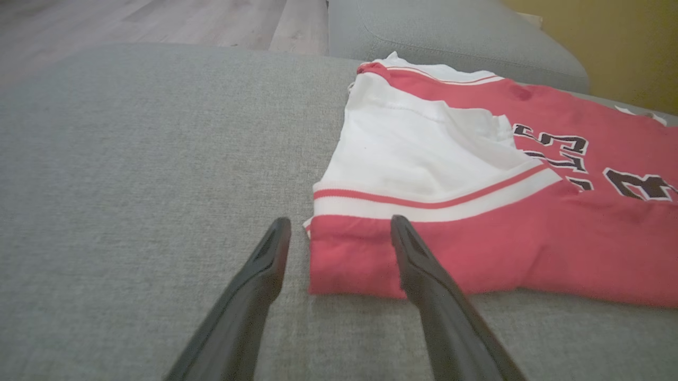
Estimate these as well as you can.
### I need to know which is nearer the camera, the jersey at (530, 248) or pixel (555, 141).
The jersey at (530, 248)

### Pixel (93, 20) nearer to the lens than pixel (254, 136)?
No

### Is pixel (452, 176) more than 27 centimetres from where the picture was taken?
No

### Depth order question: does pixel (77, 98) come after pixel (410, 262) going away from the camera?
Yes

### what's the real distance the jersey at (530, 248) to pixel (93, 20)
183.0 centimetres

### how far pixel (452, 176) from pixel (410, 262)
9.0 centimetres

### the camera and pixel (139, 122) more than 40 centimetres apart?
No

